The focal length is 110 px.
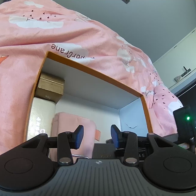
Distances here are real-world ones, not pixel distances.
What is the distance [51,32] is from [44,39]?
0.135 feet

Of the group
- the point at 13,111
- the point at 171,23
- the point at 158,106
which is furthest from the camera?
the point at 171,23

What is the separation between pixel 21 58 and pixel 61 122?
8.15 inches

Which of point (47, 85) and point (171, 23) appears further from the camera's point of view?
point (171, 23)

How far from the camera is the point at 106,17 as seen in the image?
1.496 meters

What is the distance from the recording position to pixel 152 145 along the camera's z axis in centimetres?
7.2

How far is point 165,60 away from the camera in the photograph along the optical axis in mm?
2126

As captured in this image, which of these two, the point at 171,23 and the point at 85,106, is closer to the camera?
the point at 85,106

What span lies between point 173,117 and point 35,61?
1.840 ft

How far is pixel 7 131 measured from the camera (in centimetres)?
15.2

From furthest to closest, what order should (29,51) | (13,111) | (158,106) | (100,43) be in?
(158,106) > (100,43) > (29,51) > (13,111)

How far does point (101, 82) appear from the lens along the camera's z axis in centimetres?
27.6

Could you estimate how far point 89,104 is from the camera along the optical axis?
0.339 meters

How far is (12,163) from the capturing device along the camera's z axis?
4.4 cm

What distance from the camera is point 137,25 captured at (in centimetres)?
163.5

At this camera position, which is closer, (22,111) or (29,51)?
(22,111)

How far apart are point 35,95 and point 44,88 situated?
3.2 centimetres

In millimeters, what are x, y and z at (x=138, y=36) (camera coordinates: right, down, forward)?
(770, -1176, 1828)

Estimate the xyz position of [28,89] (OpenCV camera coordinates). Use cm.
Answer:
(-16.0, -2.0, 22.5)

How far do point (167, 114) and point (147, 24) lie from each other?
194.6 centimetres

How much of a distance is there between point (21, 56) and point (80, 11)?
166.2 centimetres

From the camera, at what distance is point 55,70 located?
0.229 m

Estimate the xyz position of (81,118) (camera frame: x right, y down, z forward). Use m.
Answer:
(-0.034, 0.042, 0.232)
